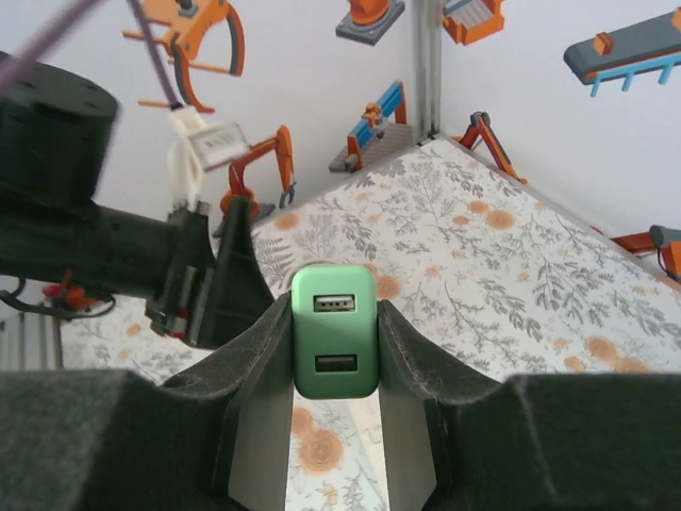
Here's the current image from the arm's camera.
Distance from the green plug at pixel <332, 320> to the spot at pixel <146, 142>? 0.580 meters.
Distance from the spot at pixel <151, 178> to the spot at pixel <396, 38>? 0.454 meters.
Distance from the spot at pixel <70, 134> to the spot at pixel <44, 328>? 0.541 meters.
Distance from the spot at pixel <468, 75> to the spot at pixel <139, 303>? 0.634 meters.
Farther one, the spot at pixel <151, 178> or the green plug at pixel <332, 320>? The spot at pixel <151, 178>.
